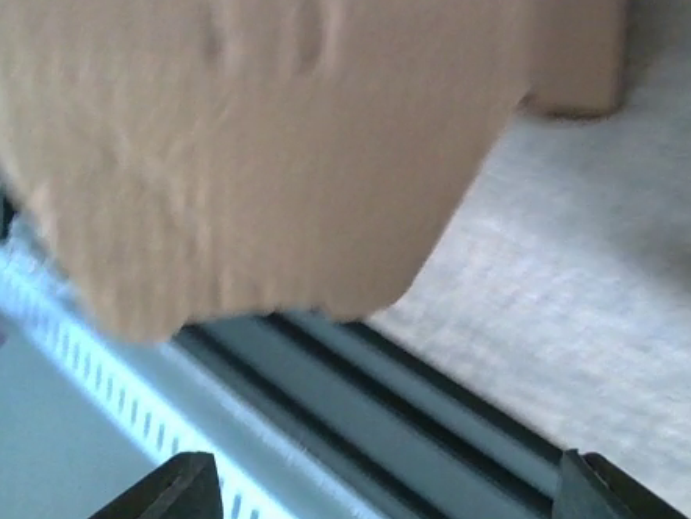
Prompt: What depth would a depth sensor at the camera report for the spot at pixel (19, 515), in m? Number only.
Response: 0.449

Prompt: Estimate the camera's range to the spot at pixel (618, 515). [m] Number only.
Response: 0.068

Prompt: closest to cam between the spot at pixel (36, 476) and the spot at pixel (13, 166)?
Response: spot at pixel (13, 166)

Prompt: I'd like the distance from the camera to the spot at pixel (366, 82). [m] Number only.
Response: 0.100

